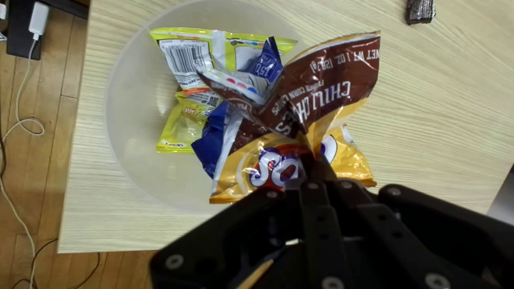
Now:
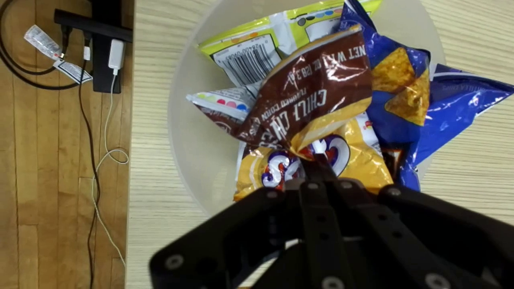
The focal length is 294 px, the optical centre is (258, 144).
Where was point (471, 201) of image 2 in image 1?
hidden
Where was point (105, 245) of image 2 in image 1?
[8, 221]
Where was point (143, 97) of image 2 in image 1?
[92, 85]
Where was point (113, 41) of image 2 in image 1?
[36, 3]
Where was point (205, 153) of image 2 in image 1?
[144, 137]
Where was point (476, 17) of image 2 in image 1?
hidden
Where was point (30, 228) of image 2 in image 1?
out of view
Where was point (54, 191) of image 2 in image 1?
out of view
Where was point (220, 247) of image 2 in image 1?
on the gripper
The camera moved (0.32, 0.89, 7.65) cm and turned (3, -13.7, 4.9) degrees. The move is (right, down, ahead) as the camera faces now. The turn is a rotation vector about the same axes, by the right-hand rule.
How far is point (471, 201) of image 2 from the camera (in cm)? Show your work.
Same point in image 1: hidden, so can't triangulate
Depth ≈ 38.6 cm
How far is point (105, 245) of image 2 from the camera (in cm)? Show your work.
Same point in image 1: (8, 221)
Lens distortion: small
Corrected for the turn = (8, 221) rotated by (-3, 13.7, -4.9) degrees = (114, 241)
Disparity in x = 114 - 105 = 9 px, too small to triangulate
Depth ≈ 115.1 cm
